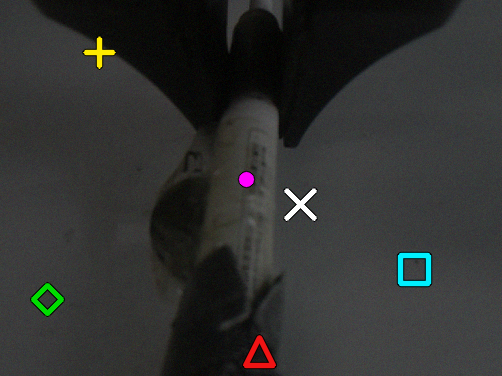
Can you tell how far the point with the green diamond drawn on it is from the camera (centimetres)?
around 11.1cm
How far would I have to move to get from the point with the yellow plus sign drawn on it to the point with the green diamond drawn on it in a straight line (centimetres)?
around 11.3cm
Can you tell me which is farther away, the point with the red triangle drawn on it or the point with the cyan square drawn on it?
the point with the cyan square drawn on it
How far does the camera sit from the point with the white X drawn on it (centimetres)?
around 12.4cm
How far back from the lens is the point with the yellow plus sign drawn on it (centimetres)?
around 17.2cm
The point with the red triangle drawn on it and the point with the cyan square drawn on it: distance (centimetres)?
around 6.5cm
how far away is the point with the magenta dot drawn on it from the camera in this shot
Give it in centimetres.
around 8.5cm
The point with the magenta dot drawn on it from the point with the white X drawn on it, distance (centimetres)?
around 4.4cm
